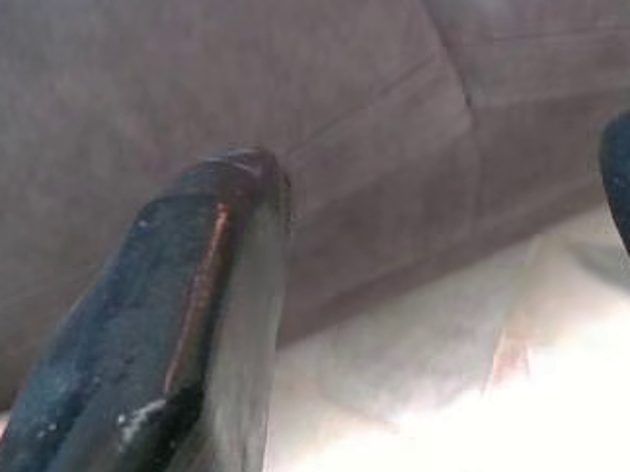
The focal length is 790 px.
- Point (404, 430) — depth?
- 76.7 centimeters
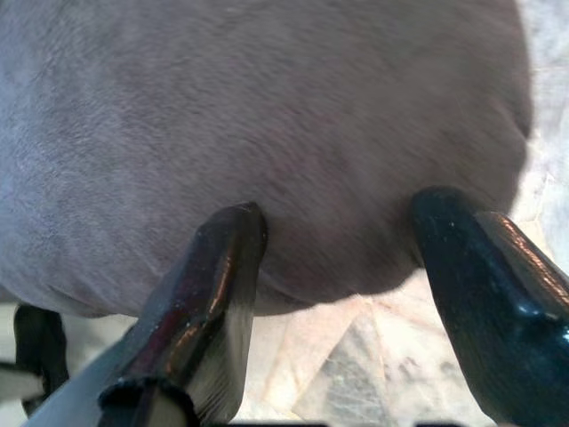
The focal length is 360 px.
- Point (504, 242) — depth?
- 6.6 centimeters
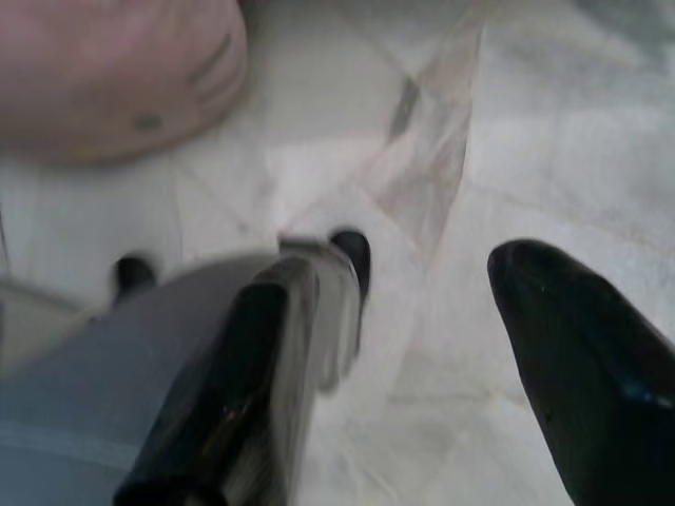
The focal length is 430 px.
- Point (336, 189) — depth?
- 61.8 centimeters
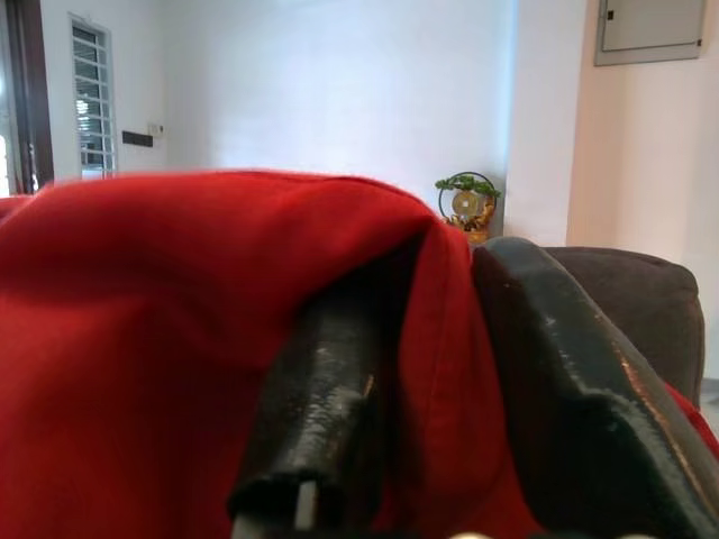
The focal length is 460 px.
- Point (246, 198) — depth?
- 7.1 centimeters
